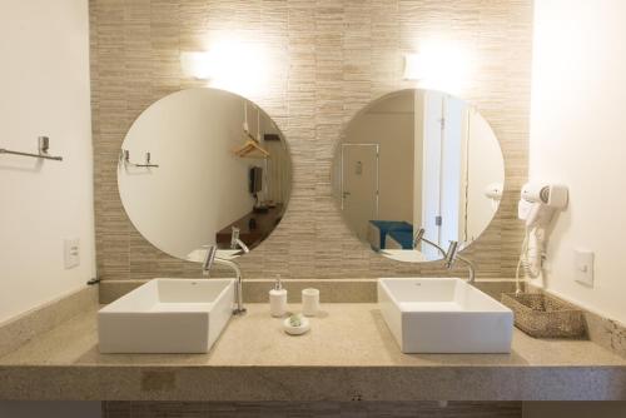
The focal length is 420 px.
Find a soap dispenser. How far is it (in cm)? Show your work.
Position in the image: (278, 298)
Endpoints: (277, 316), (278, 274)
Apparent span = sqrt((278 - 277)^2 + (316 - 274)^2) = 42 px
Physical span ≈ 15.4 cm
Depth = focal length * physical span / apparent span = 420 * 15.4 / 42 = 154.0 cm
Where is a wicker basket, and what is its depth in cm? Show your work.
Position in the image: (545, 316)
Endpoints: (502, 300), (585, 329)
Apparent span = sqrt((585 - 502)^2 + (329 - 300)^2) = 88 px
Physical span ≈ 29.3 cm
Depth = focal length * physical span / apparent span = 420 * 29.3 / 88 = 139.8 cm
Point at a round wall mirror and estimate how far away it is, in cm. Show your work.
Position in the image: (204, 174)
Endpoints: (120, 158), (289, 190)
Apparent span = sqrt((289 - 120)^2 + (190 - 158)^2) = 172 px
Physical span ≈ 70.2 cm
Depth = focal length * physical span / apparent span = 420 * 70.2 / 172 = 171.4 cm
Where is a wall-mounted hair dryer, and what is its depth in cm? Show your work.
Position in the image: (537, 222)
Endpoints: (518, 288), (546, 184)
Apparent span = sqrt((546 - 518)^2 + (288 - 184)^2) = 108 px
Physical span ≈ 40.5 cm
Depth = focal length * physical span / apparent span = 420 * 40.5 / 108 = 157.5 cm
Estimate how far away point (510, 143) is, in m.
1.753
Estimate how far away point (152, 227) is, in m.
1.744
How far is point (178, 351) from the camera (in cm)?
129.6
